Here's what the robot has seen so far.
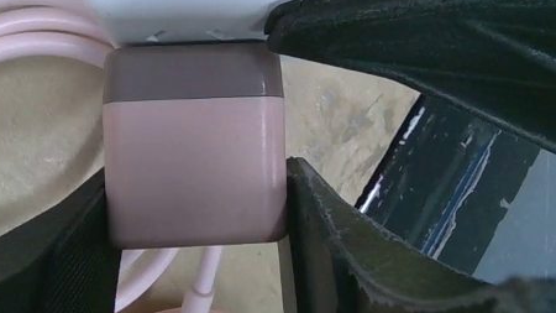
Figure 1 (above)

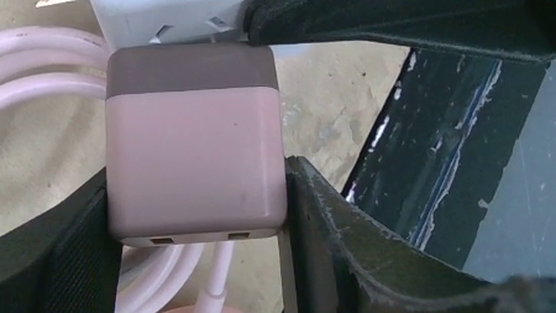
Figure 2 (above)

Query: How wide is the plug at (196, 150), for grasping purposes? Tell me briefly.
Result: Side to side, the width of the plug at (196, 150) is about 0.039 m.
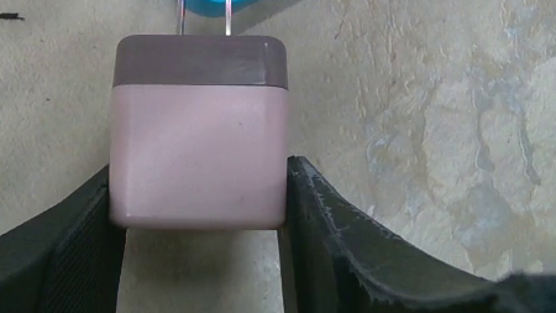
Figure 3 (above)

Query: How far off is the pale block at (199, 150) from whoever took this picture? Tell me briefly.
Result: The pale block at (199, 150) is at a depth of 0.117 m.
